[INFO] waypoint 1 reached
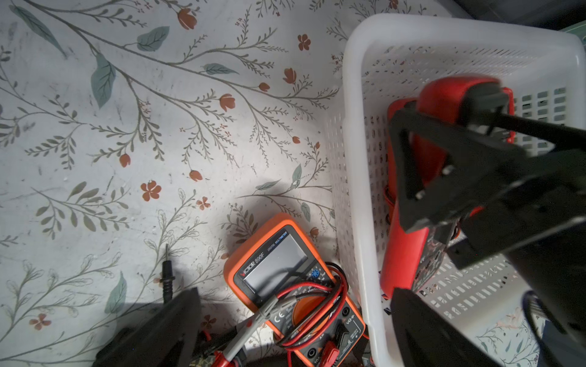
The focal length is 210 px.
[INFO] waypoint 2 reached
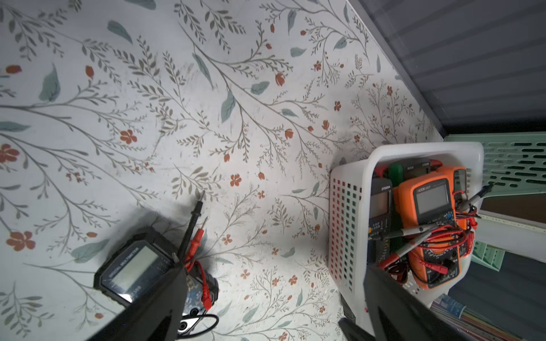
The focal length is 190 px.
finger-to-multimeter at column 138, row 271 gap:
0.181 meters.
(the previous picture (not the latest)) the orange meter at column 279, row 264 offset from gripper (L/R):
Left 0.012 meters.
